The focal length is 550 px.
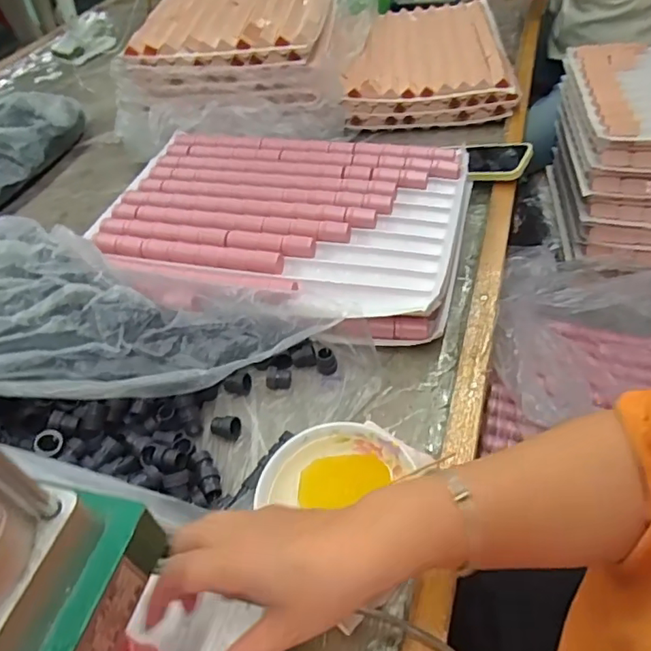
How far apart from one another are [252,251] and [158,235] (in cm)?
12.4

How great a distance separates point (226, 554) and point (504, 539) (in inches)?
6.63

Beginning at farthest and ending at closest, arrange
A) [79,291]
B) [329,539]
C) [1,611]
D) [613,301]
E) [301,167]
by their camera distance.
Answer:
[613,301]
[301,167]
[79,291]
[329,539]
[1,611]

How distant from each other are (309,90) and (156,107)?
9.42 inches

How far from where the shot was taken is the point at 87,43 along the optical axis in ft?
4.258

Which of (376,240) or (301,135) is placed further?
(301,135)

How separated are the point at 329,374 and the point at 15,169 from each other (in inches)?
26.16

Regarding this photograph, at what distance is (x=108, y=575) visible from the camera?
23.3 cm

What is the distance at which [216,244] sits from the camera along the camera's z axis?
0.630 m

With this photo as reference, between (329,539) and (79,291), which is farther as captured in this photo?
(79,291)

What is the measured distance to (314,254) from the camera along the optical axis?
0.611 metres

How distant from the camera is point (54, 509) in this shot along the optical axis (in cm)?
22.5

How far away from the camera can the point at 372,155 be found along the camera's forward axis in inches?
28.03

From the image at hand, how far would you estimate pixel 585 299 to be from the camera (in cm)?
81.6

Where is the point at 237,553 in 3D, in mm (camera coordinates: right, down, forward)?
(-48, 124, 308)

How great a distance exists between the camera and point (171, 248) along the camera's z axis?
632mm

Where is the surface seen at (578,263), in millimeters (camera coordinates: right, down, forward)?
(419, -104, 885)

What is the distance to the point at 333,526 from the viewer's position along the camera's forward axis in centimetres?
31.2

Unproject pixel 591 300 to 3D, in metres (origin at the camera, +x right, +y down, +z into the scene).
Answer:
(0.405, -0.040, 0.816)

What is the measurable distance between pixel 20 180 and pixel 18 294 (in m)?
0.441

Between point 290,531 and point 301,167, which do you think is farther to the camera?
point 301,167

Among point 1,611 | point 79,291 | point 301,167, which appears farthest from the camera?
point 301,167

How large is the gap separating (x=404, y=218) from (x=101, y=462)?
0.406m
